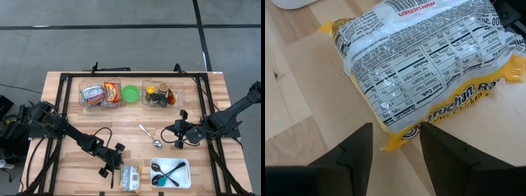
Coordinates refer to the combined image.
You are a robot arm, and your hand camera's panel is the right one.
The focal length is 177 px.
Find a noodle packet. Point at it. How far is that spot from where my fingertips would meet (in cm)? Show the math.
Where the fingertips would meet: pixel (399, 130), depth ≈ 11.0 cm
Noodle packet: pixel (431, 60), depth ≈ 10.6 cm
Ahead = object depth - fingertip depth = 10.6 - 11.0 = -0.4 cm
Right of the fingertips ≈ 1.9 cm
Down from the fingertips ≈ -4.3 cm
Straight-line distance = √(ahead² + right² + down²) = √((-0.4)² + 1.9² + (-4.3)²) = 4.7 cm
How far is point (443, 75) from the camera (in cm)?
10.5
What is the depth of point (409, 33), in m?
0.111
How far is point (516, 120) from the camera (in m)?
0.136
